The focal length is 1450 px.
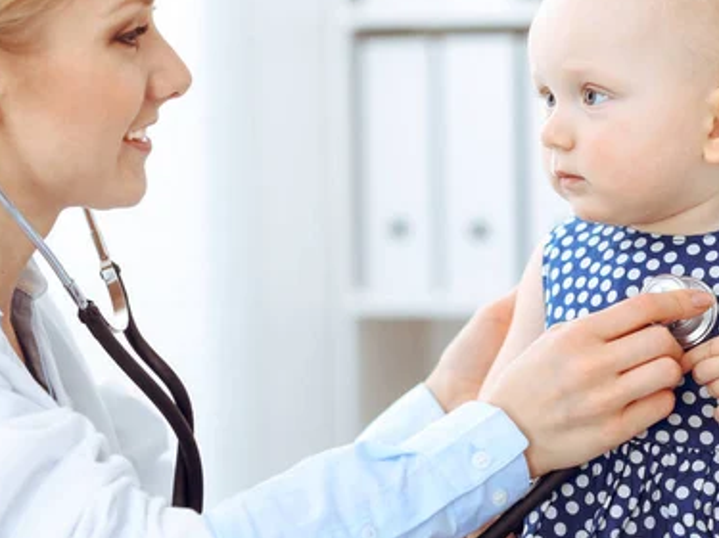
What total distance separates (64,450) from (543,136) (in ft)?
1.54

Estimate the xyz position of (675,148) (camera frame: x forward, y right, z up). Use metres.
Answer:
(1.18, 0.26, 0.10)

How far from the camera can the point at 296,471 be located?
108 centimetres

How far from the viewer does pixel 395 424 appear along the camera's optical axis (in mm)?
1401

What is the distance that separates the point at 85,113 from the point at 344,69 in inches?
53.0

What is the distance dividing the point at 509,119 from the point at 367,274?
0.37 metres

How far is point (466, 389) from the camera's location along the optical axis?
1.44 meters

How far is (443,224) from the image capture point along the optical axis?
2488 millimetres

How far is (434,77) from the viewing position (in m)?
2.47

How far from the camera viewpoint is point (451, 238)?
8.15ft

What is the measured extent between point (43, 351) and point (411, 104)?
124 cm

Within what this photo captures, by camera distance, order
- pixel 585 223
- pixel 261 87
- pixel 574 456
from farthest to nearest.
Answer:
pixel 261 87 > pixel 585 223 > pixel 574 456

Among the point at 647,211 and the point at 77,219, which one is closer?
the point at 647,211

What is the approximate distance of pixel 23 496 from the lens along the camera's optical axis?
3.33 ft

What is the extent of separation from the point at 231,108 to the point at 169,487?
0.97 m

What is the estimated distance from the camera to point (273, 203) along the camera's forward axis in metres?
2.51

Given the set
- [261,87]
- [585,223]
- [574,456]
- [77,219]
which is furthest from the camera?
[261,87]

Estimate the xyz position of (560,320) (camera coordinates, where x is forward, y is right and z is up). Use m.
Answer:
(1.25, 0.17, -0.04)

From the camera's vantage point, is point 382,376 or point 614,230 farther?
point 382,376

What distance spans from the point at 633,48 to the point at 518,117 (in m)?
1.27

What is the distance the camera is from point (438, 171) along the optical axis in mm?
2476

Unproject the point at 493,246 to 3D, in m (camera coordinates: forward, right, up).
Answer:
(2.46, 0.23, 0.04)

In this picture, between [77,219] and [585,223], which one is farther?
[77,219]
